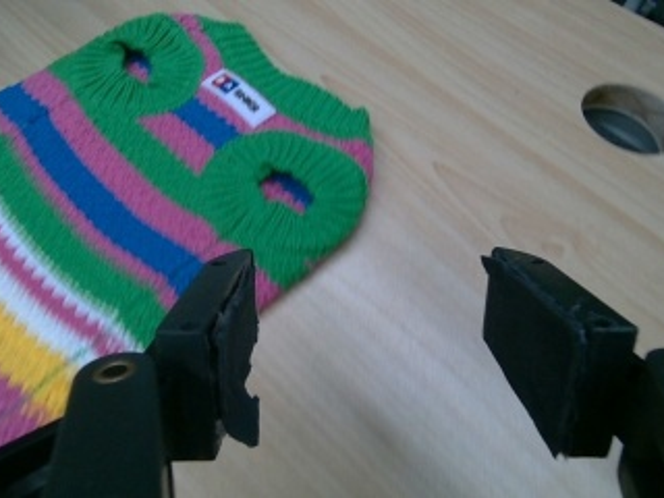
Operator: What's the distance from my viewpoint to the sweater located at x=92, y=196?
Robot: About 17.8 centimeters from the camera.
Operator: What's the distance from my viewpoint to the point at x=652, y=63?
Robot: About 23.9 centimeters from the camera.
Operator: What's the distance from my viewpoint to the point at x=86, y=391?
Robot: About 6.3 centimeters from the camera.
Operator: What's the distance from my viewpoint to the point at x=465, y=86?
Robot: About 22.8 centimeters from the camera.
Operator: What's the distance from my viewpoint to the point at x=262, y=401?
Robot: About 15.0 centimeters from the camera.
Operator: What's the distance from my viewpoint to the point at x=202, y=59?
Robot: About 21.7 centimeters from the camera.
